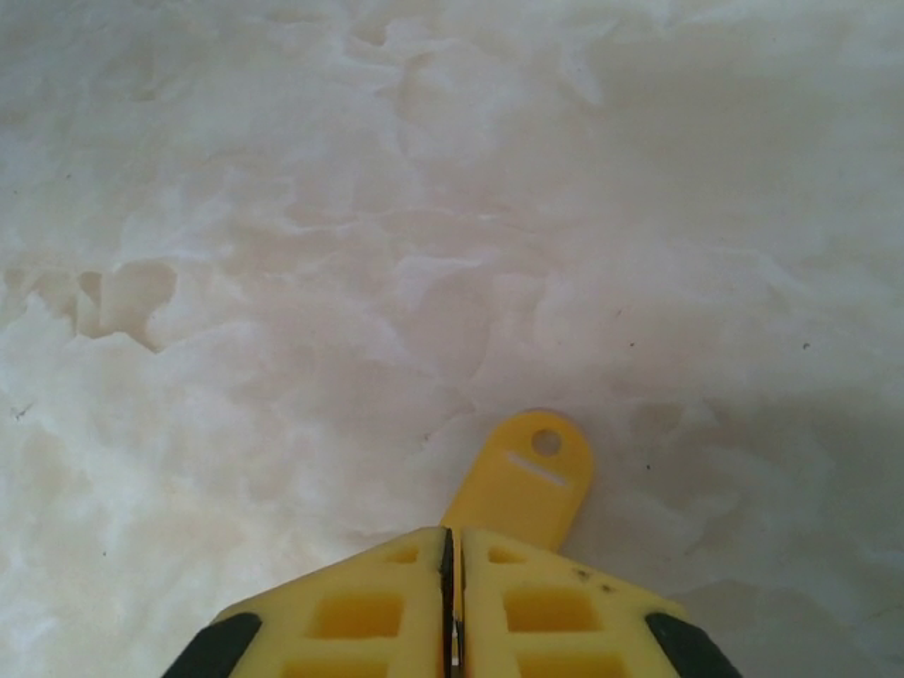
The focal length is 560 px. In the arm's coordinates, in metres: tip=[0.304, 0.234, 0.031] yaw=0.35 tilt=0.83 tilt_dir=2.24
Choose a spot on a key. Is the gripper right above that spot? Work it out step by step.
Key: pixel (528, 478)
Where the gripper would land: (490, 551)
Gap right in the image ≈ 0.009 m
Gap up in the image ≈ 0.014 m
Image right, in the arm's axes = (cos(yaw), sin(yaw)) = (cos(0.35), sin(0.35)) = (0.939, 0.343)
Image up, in the arm's axes = (-sin(yaw), cos(yaw)) = (-0.343, 0.939)
Move = gap right × image right + gap up × image up = 0.009 × (0.939, 0.343) + 0.014 × (-0.343, 0.939) = (0.004, 0.016) m
Target = tip + move = (0.304, 0.234) + (0.004, 0.016) = (0.308, 0.250) m
Length of the move = √(0.004² + 0.016²) = 0.016 m
Lined up (within 0.02 m)? 0.016 < 0.02, so yes
